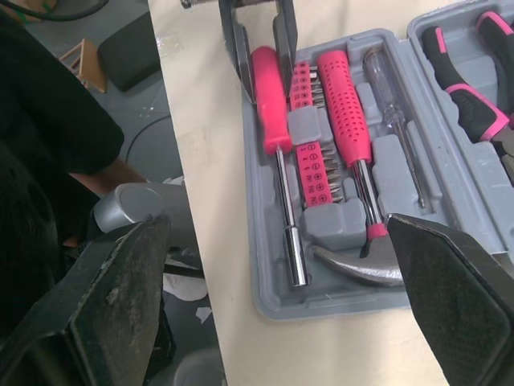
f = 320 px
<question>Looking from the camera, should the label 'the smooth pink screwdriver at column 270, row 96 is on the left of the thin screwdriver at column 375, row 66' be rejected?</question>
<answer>no</answer>
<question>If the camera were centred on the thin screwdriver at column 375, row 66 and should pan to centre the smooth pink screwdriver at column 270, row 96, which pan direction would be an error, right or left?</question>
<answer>right</answer>
